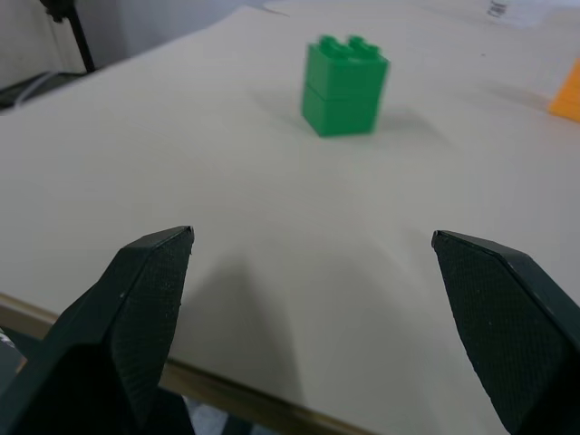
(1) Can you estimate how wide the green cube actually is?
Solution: Around 44 mm across.
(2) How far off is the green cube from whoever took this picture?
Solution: Around 182 mm.
